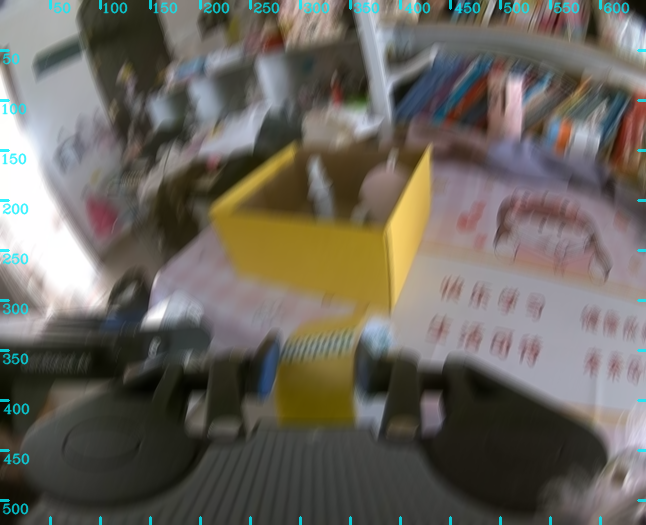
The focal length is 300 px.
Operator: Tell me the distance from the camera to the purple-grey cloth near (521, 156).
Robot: Close to 461 mm.
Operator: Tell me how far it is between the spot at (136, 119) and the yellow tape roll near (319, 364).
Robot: Estimated: 2373 mm.
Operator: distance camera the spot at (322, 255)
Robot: 326 mm or so.
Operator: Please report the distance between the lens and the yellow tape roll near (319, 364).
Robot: Approximately 110 mm.
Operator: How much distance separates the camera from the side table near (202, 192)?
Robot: The camera is 761 mm from the side table near (202, 192).
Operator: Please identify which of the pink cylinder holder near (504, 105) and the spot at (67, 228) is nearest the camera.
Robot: The pink cylinder holder near (504, 105) is the nearer one.
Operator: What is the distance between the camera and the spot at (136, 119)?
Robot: Approximately 1736 mm.
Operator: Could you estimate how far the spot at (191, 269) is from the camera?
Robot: I'd say 490 mm.
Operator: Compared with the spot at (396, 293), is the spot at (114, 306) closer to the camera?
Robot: no
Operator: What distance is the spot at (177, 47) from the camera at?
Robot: That's 1140 mm.
